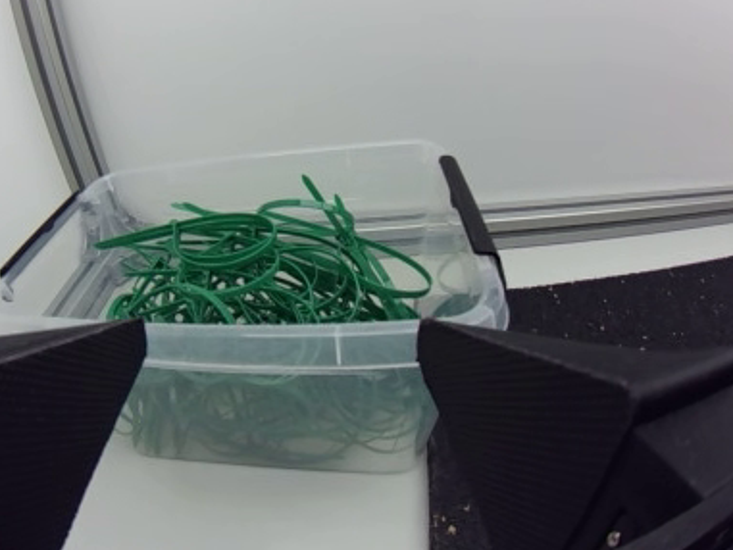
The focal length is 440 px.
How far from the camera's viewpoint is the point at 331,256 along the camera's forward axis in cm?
29.5

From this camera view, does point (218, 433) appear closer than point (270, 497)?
Yes

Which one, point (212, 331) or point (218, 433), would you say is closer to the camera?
point (212, 331)

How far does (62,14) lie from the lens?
33.1 cm

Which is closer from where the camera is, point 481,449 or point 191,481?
point 481,449

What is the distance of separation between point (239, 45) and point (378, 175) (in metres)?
0.221

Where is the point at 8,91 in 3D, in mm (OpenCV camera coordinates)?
(-361, -181, 305)

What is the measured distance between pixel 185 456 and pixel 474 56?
456mm

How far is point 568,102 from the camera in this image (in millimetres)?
434

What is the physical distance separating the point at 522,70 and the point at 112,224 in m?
0.434

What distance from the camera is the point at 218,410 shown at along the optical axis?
9.25 inches

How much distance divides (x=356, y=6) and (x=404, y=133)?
14.6 cm

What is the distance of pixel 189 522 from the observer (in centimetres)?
26.2

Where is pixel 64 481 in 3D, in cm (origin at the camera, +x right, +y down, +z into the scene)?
(-5.4, 4.2, 6.2)

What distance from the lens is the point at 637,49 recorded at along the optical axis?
1.276ft

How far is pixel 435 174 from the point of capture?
289 millimetres

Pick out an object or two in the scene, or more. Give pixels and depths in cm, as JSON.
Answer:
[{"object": "bin", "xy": [262, 362], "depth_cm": 17.6}]

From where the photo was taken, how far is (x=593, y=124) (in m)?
0.448
